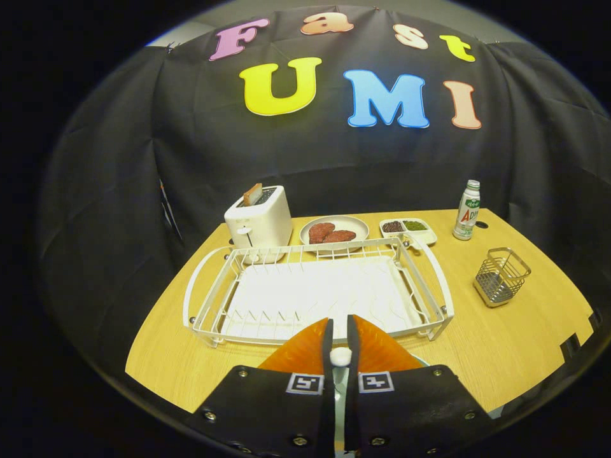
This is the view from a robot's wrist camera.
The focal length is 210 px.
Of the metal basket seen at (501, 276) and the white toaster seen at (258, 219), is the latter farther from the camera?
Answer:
Yes.
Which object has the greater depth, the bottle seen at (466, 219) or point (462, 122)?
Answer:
Point (462, 122).
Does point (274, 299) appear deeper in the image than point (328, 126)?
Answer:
No.
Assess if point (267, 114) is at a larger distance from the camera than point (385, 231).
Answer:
Yes.
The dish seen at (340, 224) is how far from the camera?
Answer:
0.67 metres.
